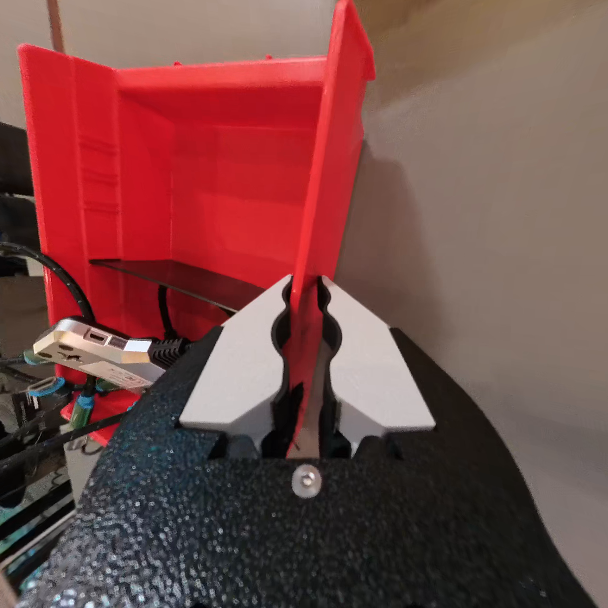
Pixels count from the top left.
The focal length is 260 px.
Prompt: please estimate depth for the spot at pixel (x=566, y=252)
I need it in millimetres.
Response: 154 mm from the camera.

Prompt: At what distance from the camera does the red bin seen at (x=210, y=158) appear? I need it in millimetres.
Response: Estimated at 231 mm.

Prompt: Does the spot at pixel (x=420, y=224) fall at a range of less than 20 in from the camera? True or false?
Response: true

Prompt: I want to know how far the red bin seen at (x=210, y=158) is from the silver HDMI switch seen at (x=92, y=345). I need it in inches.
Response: About 7 in, straight-line.

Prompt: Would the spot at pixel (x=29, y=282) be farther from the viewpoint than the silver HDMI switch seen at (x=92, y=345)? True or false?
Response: true

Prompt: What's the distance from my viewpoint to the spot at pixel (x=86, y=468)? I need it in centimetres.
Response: I'd say 47 cm.

